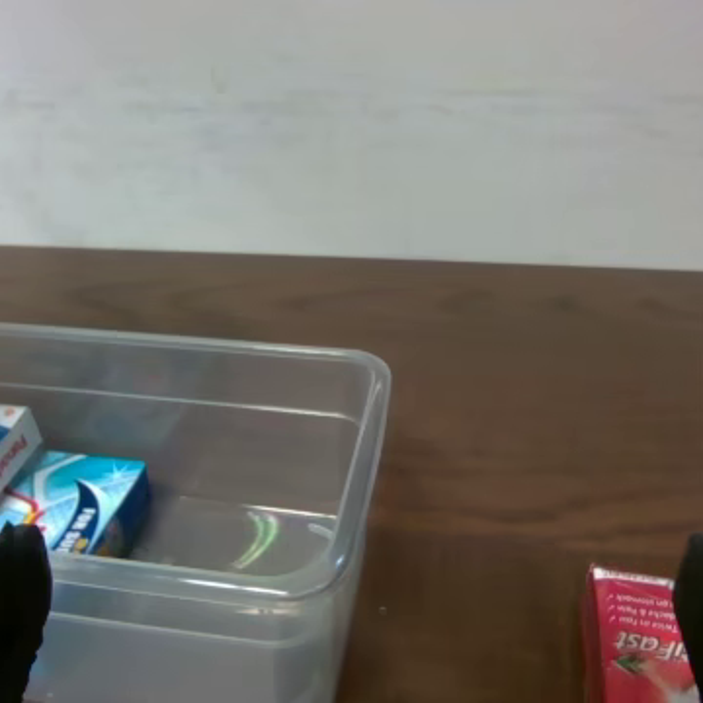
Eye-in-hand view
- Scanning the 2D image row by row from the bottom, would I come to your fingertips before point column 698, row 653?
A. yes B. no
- B
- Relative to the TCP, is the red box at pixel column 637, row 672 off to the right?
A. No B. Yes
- B
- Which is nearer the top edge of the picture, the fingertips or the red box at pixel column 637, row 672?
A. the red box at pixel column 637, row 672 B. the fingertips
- B
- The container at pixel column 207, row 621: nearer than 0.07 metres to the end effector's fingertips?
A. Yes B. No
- B
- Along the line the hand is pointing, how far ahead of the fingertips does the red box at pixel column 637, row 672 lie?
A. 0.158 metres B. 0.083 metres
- B
